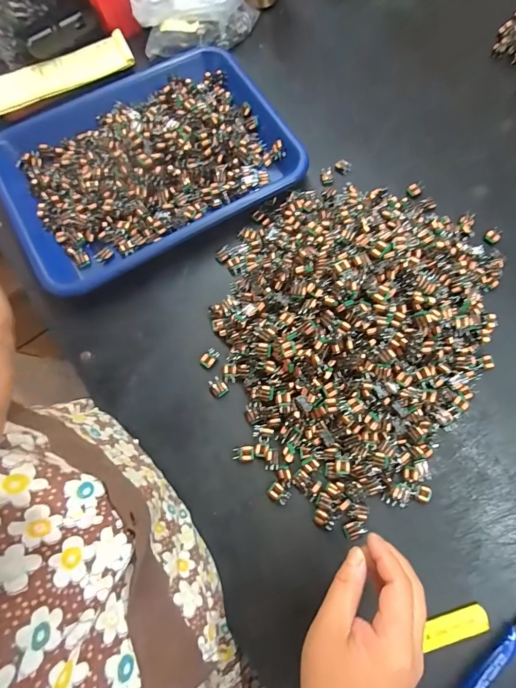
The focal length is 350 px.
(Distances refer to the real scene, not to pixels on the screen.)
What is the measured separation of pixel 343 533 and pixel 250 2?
2.338 ft

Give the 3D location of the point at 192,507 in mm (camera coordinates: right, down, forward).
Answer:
(-61, 159, 354)

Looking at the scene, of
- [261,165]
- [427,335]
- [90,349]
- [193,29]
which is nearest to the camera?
[427,335]

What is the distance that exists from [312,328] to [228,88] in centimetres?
37.4

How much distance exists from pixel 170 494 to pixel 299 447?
12.8 cm

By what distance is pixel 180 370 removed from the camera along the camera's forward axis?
1.293 feet

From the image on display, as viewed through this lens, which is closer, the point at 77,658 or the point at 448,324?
the point at 77,658

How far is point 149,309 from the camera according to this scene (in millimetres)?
416

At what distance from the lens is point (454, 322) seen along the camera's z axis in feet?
1.098

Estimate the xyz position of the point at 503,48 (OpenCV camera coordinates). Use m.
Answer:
(0.355, -0.426, 0.471)

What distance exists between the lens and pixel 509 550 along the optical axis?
0.318 m

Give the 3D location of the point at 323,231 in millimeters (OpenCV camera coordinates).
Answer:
(70, -116, 358)

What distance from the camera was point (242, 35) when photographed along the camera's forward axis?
51.9cm

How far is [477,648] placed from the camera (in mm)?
301

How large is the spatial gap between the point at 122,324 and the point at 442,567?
41.0 centimetres

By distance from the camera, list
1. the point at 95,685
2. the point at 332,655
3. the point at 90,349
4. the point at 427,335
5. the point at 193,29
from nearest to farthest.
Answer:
the point at 95,685
the point at 332,655
the point at 427,335
the point at 90,349
the point at 193,29

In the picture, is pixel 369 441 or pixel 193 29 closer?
pixel 369 441

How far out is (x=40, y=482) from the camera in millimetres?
217

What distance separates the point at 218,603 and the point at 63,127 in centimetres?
56.8

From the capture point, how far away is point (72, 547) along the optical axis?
21.0 cm

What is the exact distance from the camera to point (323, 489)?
0.342 metres

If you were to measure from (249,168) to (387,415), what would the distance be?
341 millimetres
